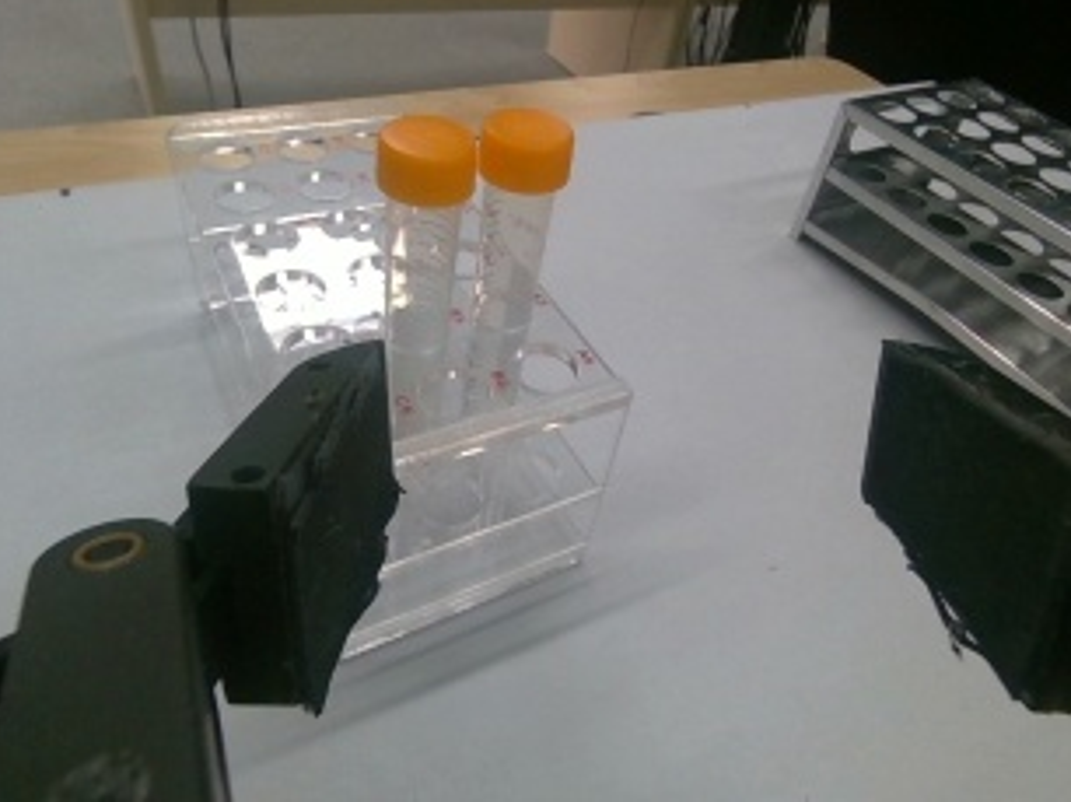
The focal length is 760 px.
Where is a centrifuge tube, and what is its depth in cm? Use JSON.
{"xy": [425, 145], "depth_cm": 15.5}
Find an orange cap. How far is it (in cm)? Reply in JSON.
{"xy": [523, 134], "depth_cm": 16.4}
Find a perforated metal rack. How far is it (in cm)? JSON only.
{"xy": [1034, 215], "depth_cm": 28.6}
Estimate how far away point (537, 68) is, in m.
2.206
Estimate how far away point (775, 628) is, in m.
0.225
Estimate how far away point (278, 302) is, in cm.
19.4
